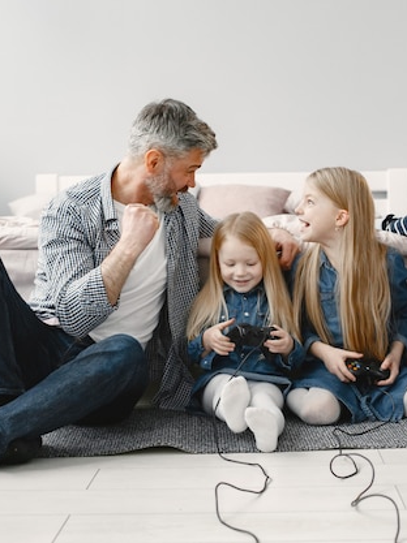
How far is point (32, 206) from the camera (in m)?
3.48
